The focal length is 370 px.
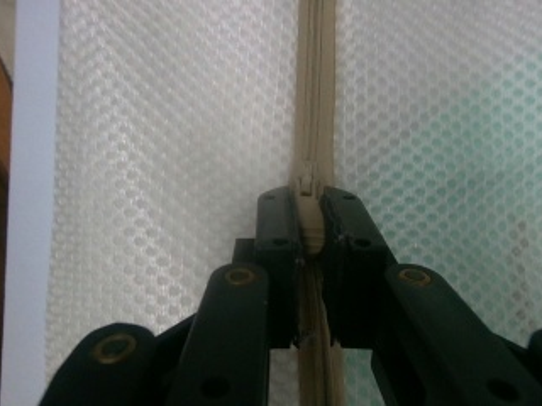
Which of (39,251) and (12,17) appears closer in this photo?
(39,251)

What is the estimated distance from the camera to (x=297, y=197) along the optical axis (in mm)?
98

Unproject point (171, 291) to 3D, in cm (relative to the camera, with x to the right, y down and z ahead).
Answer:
(-3.0, 2.7, 11.3)

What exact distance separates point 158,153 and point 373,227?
0.076 metres

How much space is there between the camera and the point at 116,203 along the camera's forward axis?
0.121 m

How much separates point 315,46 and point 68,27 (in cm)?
8.3

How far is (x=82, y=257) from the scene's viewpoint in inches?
4.87

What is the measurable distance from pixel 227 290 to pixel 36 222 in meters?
0.097

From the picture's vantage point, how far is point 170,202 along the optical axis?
121 mm

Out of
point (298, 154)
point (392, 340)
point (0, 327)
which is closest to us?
point (392, 340)

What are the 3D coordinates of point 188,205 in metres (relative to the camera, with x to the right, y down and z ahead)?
(-0.027, 0.001, 0.122)

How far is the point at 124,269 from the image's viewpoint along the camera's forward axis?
121 millimetres

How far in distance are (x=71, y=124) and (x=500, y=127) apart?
14.2cm

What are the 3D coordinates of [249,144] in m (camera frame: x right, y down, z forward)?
(-0.007, -0.020, 0.123)

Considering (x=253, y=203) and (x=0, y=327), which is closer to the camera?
(x=253, y=203)

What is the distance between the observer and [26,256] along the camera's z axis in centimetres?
12.8

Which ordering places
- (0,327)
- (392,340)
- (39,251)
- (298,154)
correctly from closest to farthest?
(392,340) → (298,154) → (39,251) → (0,327)

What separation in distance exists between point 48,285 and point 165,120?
7.0 cm

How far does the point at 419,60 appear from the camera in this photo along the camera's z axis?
123mm

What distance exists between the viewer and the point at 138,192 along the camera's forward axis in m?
0.121

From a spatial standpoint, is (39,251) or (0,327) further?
(0,327)

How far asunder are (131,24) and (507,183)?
134 millimetres

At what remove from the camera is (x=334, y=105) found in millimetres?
107
